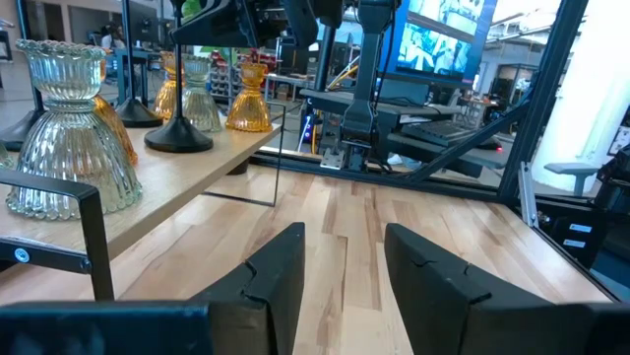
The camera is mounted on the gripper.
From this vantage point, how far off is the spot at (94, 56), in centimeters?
Around 22.0 cm
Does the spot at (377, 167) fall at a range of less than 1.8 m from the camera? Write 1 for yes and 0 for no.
1
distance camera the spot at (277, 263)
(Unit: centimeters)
Around 7.4 cm
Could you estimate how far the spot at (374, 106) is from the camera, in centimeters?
Around 73.6 cm
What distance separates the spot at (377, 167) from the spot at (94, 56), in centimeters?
Around 62.1 cm
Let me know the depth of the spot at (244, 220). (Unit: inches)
Around 18.5 in
